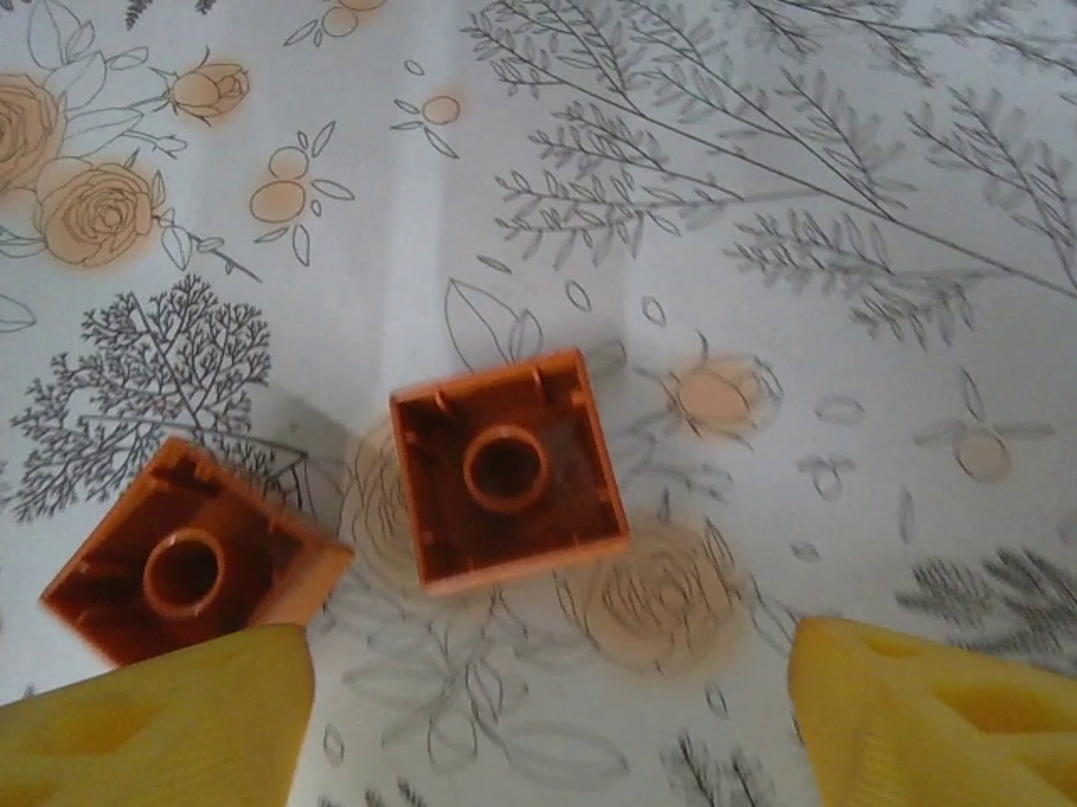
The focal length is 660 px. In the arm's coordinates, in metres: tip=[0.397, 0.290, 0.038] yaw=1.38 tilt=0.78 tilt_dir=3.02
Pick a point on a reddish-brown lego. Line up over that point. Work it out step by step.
Reddish-brown lego: pixel (510, 486)
Spot straight below the gripper: (559, 650)
Offset right in the picture: about -0.007 m
Offset up in the picture: about 0.026 m
Picture right, in the arm's axes = (cos(yaw), sin(yaw)) = (cos(1.38), sin(1.38)) = (0.190, 0.982)
Picture up, in the arm's axes = (-sin(yaw), cos(yaw)) = (-0.982, 0.190)
Move = offset right * picture right + offset up * picture up = -0.007 * (0.190, 0.982) + 0.026 * (-0.982, 0.190) = (-0.027, -0.002) m
Target = tip + move = (0.397, 0.290) + (-0.027, -0.002) = (0.370, 0.288) m
Length of the move = sqrt((-0.027)^2 + (-0.002)^2) = 0.027 m
Lined up to begin with (within 0.02 m)? 0.027 >= 0.02, so no
